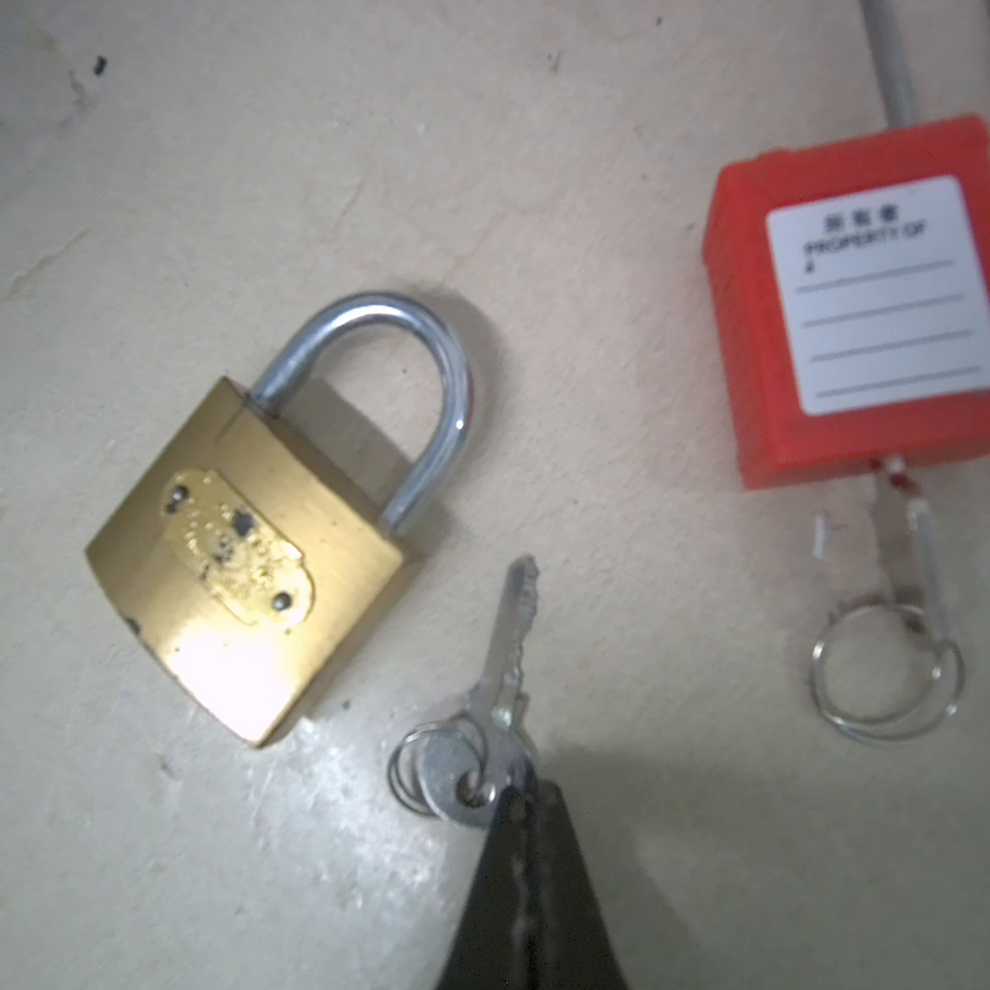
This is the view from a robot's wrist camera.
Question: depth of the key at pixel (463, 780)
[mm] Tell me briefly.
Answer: The key at pixel (463, 780) sits 100 mm from the camera.

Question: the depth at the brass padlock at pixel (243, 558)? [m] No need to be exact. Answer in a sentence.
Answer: The brass padlock at pixel (243, 558) has a depth from the camera of 0.09 m.

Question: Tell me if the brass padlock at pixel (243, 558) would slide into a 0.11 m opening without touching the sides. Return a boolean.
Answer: True

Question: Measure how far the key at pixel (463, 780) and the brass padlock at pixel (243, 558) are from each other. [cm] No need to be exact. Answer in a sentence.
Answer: Measured in 3D, the distance from the key at pixel (463, 780) to the brass padlock at pixel (243, 558) is 5 cm.

